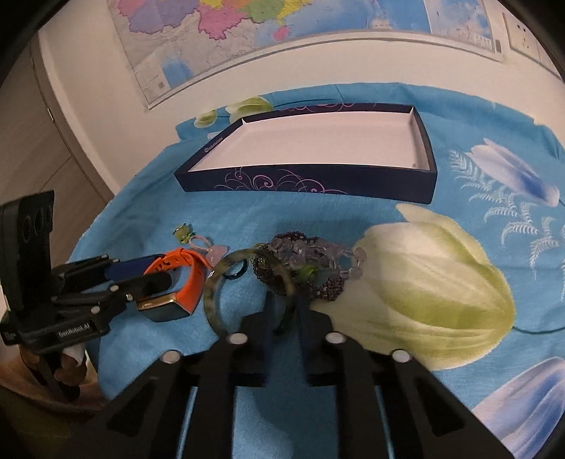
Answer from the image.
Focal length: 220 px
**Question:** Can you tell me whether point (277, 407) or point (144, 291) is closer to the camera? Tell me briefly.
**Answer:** The nearer one is point (277, 407).

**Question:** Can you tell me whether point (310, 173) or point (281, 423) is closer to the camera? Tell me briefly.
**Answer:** The nearer one is point (281, 423).

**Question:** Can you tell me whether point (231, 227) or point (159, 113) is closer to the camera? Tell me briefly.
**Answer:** The nearer one is point (231, 227).

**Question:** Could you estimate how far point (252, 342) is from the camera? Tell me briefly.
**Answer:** Looks like 3.1 inches.

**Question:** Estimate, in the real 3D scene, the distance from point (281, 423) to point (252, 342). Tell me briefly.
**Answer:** Just about 2.2 inches.

